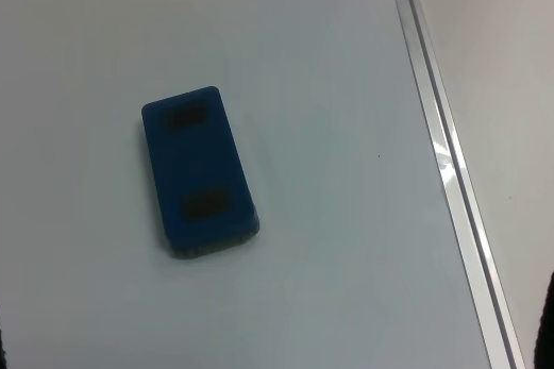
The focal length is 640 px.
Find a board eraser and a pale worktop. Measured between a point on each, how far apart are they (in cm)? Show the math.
Board eraser: at (199, 170), depth ≈ 40.1 cm
Pale worktop: at (523, 83), depth ≈ 44.2 cm
Gap in the image plane ≈ 22.7 cm
Depth gap = 44.2 − 40.1 = 4.1 cm
Total distance = √(gap in the image plane² + depth gap²) = √(22.7² + 4.1²) = 23.1 cm
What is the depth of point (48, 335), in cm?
36.7
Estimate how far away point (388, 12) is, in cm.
49.4
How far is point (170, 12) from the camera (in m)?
0.521
